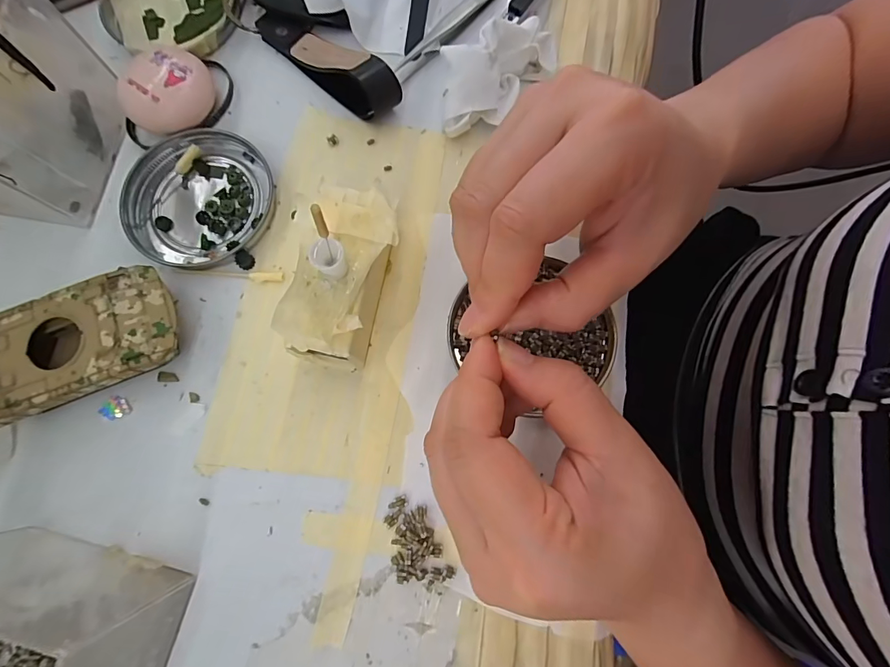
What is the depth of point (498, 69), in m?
0.218
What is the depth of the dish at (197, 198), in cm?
23.1
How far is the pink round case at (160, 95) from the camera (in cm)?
23.4
